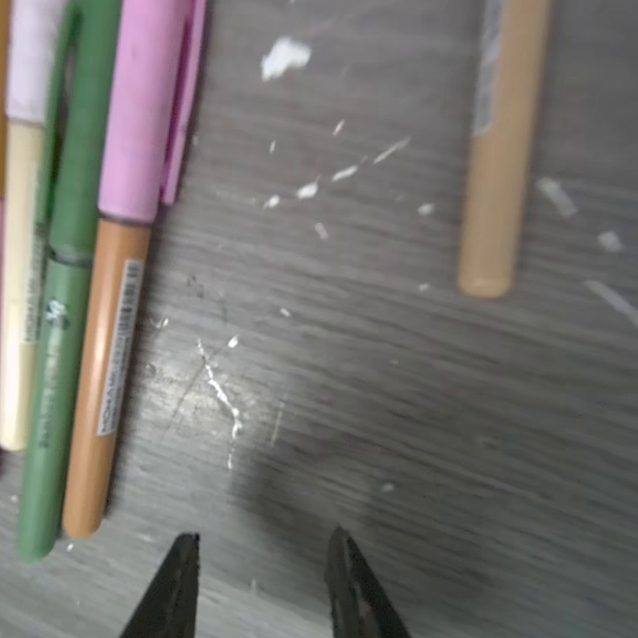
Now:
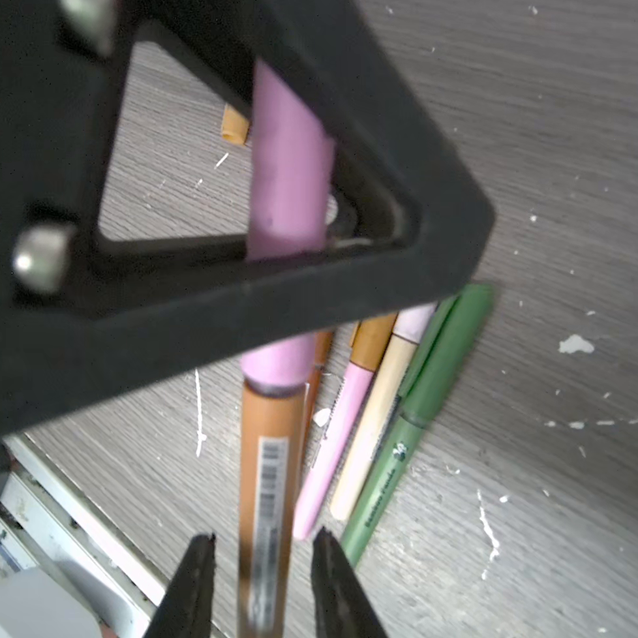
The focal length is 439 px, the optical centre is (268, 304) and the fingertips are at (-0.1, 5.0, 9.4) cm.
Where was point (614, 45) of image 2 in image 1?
out of view
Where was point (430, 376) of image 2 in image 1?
[77, 173]
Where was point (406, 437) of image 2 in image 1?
[64, 289]
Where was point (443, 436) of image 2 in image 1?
[137, 275]
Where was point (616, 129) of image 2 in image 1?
out of view
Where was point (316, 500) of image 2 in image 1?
out of view
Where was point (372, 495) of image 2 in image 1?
[41, 397]
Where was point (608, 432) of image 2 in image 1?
[350, 186]
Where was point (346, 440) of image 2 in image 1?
out of view
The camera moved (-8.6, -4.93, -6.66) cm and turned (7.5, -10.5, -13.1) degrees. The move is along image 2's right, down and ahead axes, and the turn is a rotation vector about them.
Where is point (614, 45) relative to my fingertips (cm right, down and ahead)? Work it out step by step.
In image 1: out of view, so can't triangulate
Estimated depth ≈ 17.2 cm
Right of the camera ≈ 13.6 cm
Down from the camera ≈ -9.5 cm
Offset = (right, down, depth) − fingertips = (13.6, -9.5, 17.2) − (-0.1, 5.0, 9.4) = (13.7, -14.5, 7.8) cm
Is that point where the fingertips would close? no
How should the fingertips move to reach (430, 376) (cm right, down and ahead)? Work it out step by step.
In image 1: (77, 173)
Lens distortion: small
Corrected for the turn = (77, 173) rotated by (-7.5, 10.5, 13.1) degrees = (195, 211)
Parallax in x = 195 − 430 = -235 px
Pixels from centre = 195 − 268 = -73 px
Depth = (focal length × move right − pixels from centre × move ahead) ÷ parallax = (439 × (-8.6) − (-73) × (-6.66)) ÷ (-235) = (-3775.4 − 486.18) ÷ (-235) = -4261.58 ÷ (-235) = 18.1 cm
Right of the camera ≈ 6.7 cm
Down from the camera ≈ 2.8 cm
Offset = (right, down, depth) − fingertips = (6.7, 2.8, 18.1) − (-0.1, 5.0, 9.4) = (6.8, -2.2, 8.7) cm
Is that point where the fingertips would close? no
